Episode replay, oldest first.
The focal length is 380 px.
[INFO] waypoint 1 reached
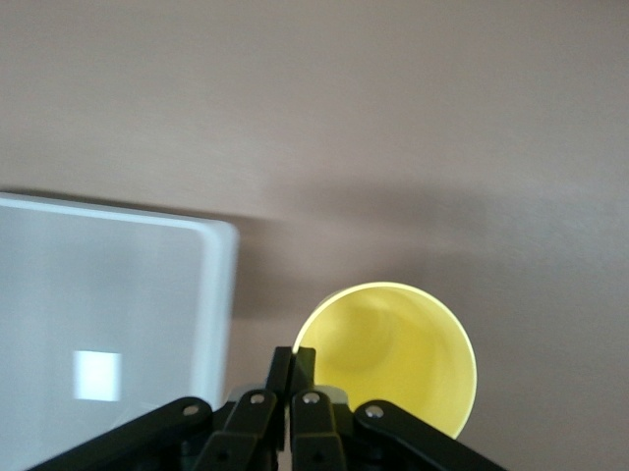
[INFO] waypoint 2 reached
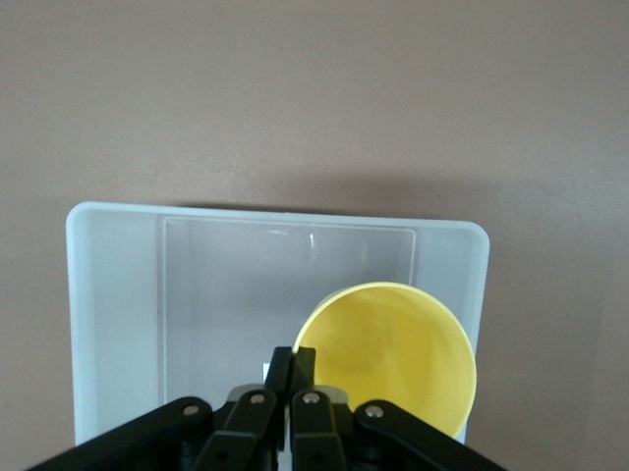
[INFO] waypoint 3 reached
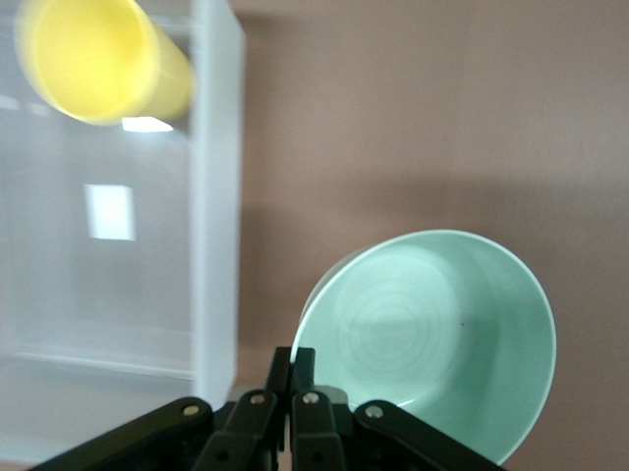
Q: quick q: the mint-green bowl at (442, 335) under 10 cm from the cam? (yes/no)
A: no
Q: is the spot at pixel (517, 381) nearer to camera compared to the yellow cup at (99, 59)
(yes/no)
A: yes
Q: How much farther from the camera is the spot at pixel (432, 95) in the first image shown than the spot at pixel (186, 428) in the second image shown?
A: 20.4 cm
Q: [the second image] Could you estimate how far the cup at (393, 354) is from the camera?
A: 23.2 cm
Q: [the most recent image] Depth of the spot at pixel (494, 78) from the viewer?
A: 27.5 cm
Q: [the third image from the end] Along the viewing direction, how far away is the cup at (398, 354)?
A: 22.8 cm
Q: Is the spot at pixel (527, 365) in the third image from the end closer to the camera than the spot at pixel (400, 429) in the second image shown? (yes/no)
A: no
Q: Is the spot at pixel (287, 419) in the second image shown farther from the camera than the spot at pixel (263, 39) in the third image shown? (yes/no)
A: no
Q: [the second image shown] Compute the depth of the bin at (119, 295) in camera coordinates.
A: 32.4 cm
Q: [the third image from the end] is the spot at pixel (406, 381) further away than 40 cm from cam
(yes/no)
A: no
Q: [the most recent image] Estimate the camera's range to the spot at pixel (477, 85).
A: 27.7 cm
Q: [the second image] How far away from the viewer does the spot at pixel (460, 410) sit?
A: 16.7 cm
